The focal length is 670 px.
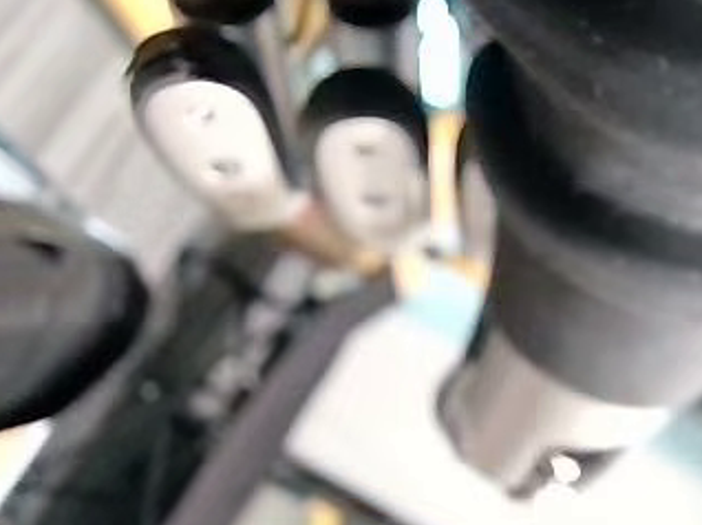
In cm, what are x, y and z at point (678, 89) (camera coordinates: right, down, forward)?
(3.3, -1.7, 6.6)

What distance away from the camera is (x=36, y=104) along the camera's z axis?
110.8cm

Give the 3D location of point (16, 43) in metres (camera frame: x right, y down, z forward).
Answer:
(-0.466, -0.305, 1.016)

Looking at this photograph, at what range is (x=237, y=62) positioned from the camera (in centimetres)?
10.6

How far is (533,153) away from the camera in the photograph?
9.0cm

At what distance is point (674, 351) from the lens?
0.134 metres

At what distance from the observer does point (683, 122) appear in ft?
0.223

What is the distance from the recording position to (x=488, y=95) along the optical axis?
93 mm

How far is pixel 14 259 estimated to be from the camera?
364 millimetres

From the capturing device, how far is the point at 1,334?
381mm

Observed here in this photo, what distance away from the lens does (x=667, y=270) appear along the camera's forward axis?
96 millimetres
